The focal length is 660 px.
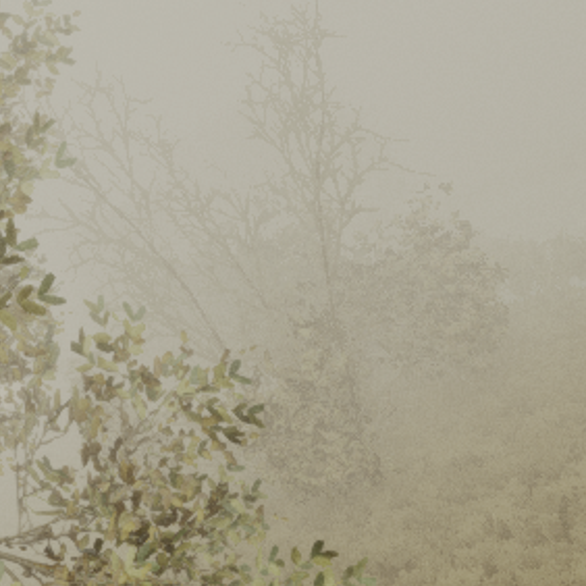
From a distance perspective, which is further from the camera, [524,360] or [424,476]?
[524,360]

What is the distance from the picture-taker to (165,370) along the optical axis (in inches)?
208

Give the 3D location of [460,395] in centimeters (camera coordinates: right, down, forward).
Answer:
(422, 279, 1825)

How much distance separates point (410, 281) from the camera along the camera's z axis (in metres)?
17.8

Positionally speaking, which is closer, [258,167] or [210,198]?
[210,198]

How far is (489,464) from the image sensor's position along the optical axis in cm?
1357

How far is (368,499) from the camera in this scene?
46.8 feet

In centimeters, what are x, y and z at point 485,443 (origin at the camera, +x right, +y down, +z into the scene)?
(396, 328, 1481)

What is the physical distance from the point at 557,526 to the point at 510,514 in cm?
70

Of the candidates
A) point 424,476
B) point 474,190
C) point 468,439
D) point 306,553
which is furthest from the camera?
point 474,190

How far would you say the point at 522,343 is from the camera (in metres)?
20.4

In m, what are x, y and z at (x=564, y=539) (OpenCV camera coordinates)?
(4.18, 3.95, 11.02)

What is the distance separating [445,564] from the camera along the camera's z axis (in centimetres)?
1080

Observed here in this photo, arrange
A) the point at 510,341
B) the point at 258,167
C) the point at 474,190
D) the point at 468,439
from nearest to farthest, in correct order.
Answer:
the point at 468,439
the point at 510,341
the point at 258,167
the point at 474,190

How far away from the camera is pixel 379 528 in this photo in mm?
13212

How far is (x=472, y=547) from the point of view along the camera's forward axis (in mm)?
11401

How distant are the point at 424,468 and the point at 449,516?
9.10ft

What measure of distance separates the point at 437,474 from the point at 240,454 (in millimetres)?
4347

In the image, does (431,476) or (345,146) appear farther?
(345,146)
